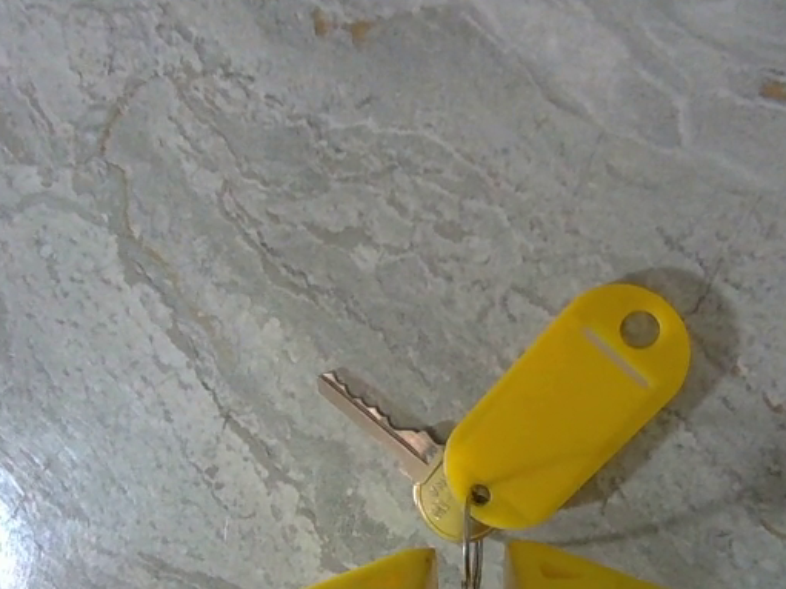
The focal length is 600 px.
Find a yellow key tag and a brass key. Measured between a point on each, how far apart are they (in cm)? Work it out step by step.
Yellow key tag: at (608, 365), depth: about 9.6 cm
Brass key: at (412, 445), depth: about 11.0 cm
Difference across the image: about 3.6 cm
Depth difference = 11.0 - 9.6 = 1.4 cm
Total distance = sqrt(difference across the image^2 + depth difference^2) = sqrt(3.6^2 + 1.4^2) = 3.9 cm
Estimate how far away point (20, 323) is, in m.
0.130
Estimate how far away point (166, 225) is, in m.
0.117
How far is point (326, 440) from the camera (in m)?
0.115
